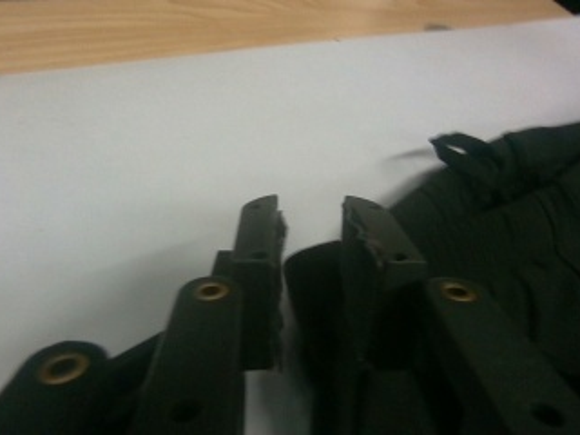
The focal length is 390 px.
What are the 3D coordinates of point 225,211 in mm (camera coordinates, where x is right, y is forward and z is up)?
(-27, 163, 3)

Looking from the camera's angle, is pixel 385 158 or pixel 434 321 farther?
pixel 385 158

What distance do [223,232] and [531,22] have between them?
37.7 centimetres

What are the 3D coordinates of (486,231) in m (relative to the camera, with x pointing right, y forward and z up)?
(0.088, 0.179, -0.006)

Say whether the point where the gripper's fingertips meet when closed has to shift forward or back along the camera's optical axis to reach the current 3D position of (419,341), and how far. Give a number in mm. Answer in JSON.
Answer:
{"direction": "back", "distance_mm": 40}

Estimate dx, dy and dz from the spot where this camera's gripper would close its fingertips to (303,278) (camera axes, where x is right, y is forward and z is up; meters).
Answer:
(-0.001, 0.011, -0.012)

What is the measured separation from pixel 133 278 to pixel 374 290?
94 millimetres

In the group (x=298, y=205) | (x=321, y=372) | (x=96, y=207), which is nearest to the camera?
(x=321, y=372)

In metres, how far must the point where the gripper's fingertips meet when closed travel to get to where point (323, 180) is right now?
0.077

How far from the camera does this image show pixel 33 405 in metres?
0.049

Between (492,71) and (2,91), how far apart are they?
1.004ft

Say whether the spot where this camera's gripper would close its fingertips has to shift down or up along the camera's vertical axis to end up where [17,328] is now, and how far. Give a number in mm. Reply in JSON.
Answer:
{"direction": "down", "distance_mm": 27}

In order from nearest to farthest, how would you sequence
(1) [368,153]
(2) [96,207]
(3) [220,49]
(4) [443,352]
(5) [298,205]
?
(4) [443,352] → (2) [96,207] → (5) [298,205] → (1) [368,153] → (3) [220,49]

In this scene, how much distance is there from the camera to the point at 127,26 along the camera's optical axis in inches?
9.85

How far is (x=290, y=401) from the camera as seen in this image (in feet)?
0.366

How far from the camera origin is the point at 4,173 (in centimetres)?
14.6

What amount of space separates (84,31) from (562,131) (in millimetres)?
297

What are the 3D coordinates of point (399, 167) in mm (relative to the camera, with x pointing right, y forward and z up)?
(56, 205, 26)

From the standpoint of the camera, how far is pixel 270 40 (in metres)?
0.284

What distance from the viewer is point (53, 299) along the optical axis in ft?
0.413

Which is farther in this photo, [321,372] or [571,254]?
[571,254]

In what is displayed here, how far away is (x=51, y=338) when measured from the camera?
119 millimetres

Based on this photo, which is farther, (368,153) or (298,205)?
(368,153)

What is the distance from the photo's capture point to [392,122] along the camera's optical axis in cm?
22.6

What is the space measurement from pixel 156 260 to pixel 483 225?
0.464 feet

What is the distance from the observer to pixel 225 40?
0.269m
